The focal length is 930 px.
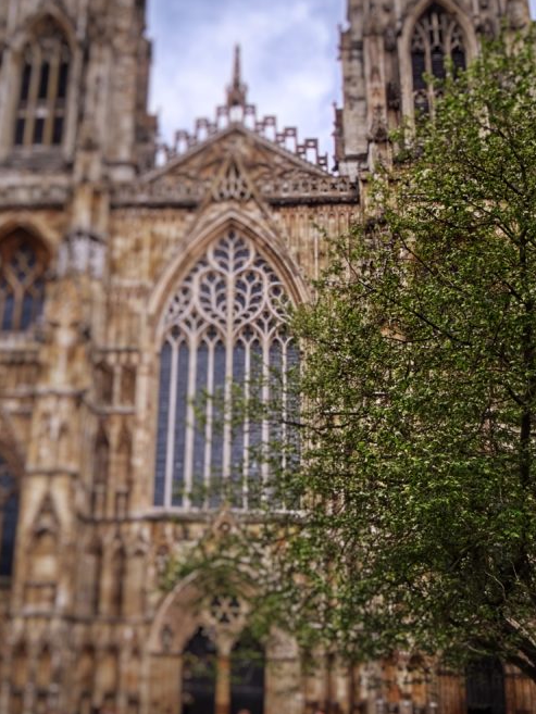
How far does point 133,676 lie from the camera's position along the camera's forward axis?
2546 centimetres

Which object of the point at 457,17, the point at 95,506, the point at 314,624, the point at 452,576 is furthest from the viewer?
the point at 457,17

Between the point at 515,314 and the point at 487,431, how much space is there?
76.1 inches

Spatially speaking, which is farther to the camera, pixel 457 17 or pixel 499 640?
pixel 457 17

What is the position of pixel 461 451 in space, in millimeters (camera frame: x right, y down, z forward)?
(2762, 1347, 13307)

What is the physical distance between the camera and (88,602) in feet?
85.8

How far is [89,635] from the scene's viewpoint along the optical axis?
25.9 meters

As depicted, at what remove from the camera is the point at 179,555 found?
81.5 feet

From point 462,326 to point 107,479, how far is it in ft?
51.3

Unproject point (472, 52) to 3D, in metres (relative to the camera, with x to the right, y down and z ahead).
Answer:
(7.13, -10.63, 32.01)

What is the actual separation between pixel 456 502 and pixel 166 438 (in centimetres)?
1615

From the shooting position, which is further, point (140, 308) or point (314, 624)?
point (140, 308)

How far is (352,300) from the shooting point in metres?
16.0

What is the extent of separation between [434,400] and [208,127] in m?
19.9

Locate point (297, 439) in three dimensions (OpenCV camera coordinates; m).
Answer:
(0.59, 1.64, 18.63)

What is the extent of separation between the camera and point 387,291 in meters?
15.3

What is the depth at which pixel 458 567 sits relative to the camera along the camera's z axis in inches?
525

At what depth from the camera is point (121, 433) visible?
90.9 feet

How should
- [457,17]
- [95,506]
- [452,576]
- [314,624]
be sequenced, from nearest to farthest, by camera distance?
1. [452,576]
2. [314,624]
3. [95,506]
4. [457,17]

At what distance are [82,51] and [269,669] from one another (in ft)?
72.9

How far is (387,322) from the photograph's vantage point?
1613 centimetres

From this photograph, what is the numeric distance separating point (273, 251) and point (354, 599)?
16.0 meters

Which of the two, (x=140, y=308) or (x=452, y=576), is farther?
(x=140, y=308)
